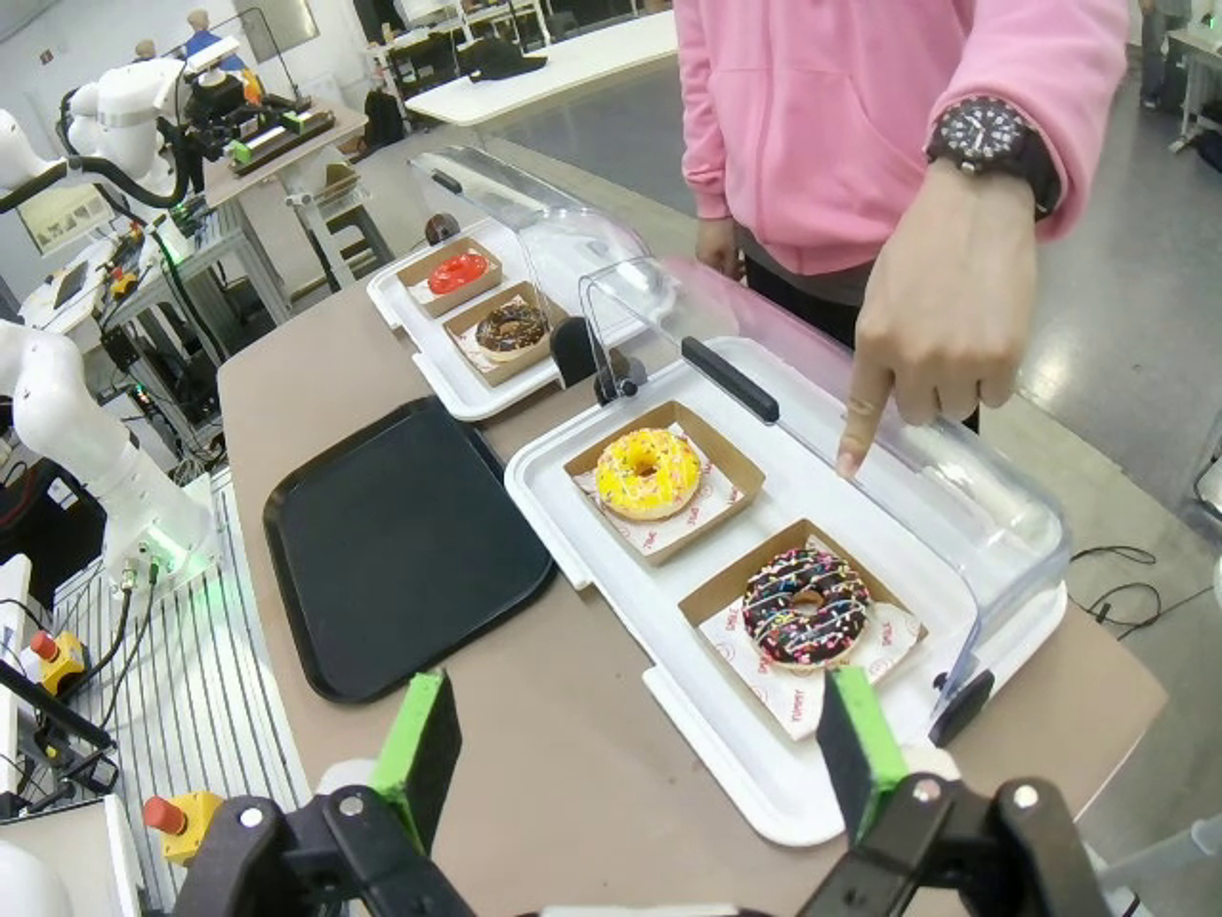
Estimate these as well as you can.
<question>Let me know the depth of the yellow donut near (646,476). Use cm. Return JSON.</question>
<answer>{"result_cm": 60}</answer>
<question>Which of the white tray near (774,774) and the black tray near (405,553) is at the greater distance from the camera? Return JSON.</question>
<answer>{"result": "black tray"}</answer>
<question>What width must the gripper clear to close on the yellow donut near (646,476)? Use cm. Return JSON.</question>
<answer>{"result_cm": 9}</answer>
<question>How far is it from the yellow donut near (646,476) over to the black tray near (405,553)? Use cm. Return JSON.</question>
<answer>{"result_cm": 25}</answer>
